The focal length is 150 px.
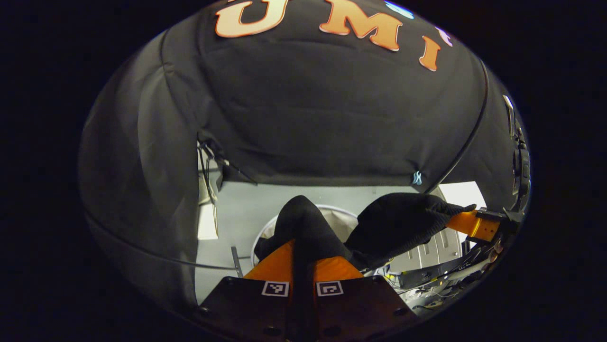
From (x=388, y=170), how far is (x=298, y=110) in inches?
30.44

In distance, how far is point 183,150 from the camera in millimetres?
561

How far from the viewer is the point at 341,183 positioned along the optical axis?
3.687ft

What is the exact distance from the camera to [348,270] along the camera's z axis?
0.087 meters

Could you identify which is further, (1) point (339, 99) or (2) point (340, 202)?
(2) point (340, 202)

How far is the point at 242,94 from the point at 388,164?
98.9 centimetres

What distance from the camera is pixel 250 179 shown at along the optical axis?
3.310 feet

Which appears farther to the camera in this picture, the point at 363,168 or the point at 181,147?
the point at 363,168

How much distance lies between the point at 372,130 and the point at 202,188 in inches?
42.60

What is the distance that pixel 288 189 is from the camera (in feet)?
3.456

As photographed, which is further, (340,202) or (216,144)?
(340,202)

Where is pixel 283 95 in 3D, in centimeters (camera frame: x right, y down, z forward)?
(-8.6, -39.6, 58.4)

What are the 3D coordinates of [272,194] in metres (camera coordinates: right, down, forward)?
(-0.202, 0.159, 1.003)

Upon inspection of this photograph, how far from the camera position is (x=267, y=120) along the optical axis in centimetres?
69.2

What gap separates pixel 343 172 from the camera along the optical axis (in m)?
1.024

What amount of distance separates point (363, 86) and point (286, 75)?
0.331m

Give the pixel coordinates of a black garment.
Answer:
(308, 223)

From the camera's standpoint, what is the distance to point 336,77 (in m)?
0.503

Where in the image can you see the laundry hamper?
(339,212)
